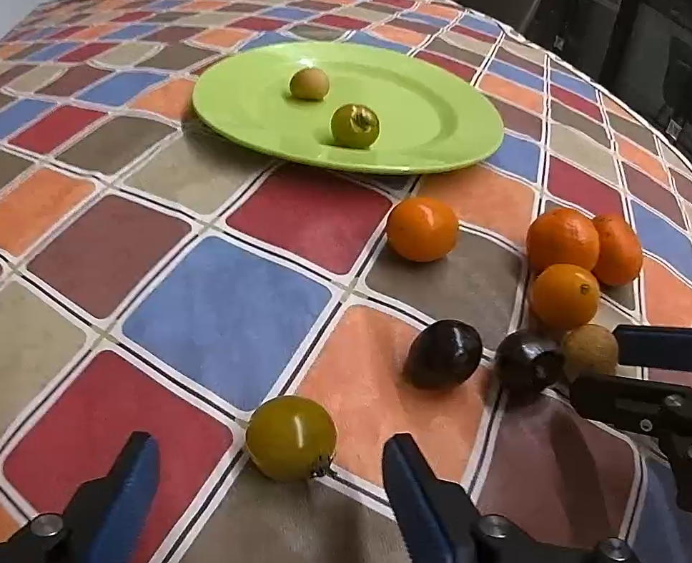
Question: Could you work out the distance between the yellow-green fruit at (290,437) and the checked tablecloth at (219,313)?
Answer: 0.072 m.

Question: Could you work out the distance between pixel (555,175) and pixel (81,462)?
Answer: 0.334 m.

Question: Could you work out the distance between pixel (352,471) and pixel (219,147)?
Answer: 0.209 m.

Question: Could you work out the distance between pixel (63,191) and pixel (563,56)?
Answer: 1.895 m.

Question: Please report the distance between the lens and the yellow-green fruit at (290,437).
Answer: 0.122 m.

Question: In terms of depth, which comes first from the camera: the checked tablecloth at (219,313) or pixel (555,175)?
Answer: The checked tablecloth at (219,313).

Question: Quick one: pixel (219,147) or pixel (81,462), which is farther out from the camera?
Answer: Pixel (219,147).

